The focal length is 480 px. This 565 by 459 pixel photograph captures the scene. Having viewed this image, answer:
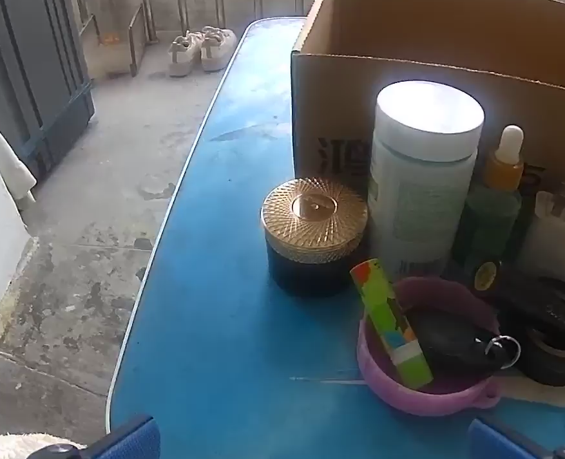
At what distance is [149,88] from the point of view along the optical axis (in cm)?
142.8

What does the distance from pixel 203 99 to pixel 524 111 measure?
121.7 centimetres

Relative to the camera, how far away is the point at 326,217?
0.789 feet

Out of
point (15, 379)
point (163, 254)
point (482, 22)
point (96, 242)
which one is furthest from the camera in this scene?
point (96, 242)

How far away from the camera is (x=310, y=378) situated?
22.1 centimetres

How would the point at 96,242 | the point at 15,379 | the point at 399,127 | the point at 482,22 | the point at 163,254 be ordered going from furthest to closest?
the point at 96,242 → the point at 15,379 → the point at 482,22 → the point at 163,254 → the point at 399,127

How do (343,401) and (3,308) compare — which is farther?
(3,308)

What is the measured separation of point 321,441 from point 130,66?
156.0 cm

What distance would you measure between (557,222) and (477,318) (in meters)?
0.073

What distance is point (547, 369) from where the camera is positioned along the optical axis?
0.662 feet

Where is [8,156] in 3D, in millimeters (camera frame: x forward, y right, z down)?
(877, -566, -171)

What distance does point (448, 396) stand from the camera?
18.8 cm

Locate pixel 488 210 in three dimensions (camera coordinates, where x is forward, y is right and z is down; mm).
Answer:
(228, 104, -12)

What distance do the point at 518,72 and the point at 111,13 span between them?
178.6 centimetres

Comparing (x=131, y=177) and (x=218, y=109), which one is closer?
(x=218, y=109)

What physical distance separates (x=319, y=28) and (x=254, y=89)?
0.137m

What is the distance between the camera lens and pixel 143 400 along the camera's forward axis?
0.710 ft

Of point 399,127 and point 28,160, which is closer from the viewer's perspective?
point 399,127

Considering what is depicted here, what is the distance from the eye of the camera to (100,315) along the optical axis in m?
0.808

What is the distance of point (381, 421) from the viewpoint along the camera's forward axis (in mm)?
203

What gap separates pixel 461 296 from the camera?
222 mm

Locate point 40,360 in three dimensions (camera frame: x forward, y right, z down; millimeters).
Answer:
(743, -428, 213)

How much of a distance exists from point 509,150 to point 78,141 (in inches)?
48.34
